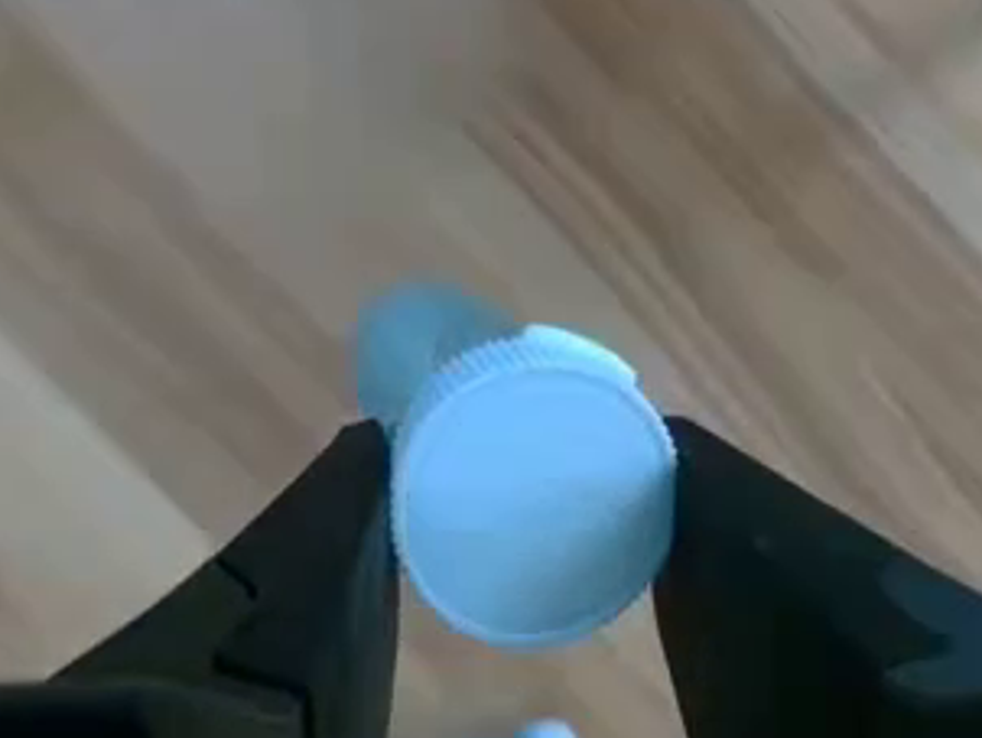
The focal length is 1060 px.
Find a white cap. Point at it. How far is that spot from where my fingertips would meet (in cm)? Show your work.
Where the fingertips would meet: pixel (534, 464), depth: about 10.9 cm
White cap: pixel (531, 486), depth: about 9.0 cm
Ahead = object depth - fingertip depth = 9.0 - 10.9 = -1.9 cm
Right of the fingertips: about -0.2 cm
Down from the fingertips: about -0.1 cm
Total distance = sqrt(ahead^2 + right^2 + down^2) = sqrt((-1.9)^2 + (-0.2)^2 + (-0.1)^2) = 1.9 cm
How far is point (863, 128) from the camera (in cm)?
21.7
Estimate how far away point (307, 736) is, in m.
0.061
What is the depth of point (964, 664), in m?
0.059
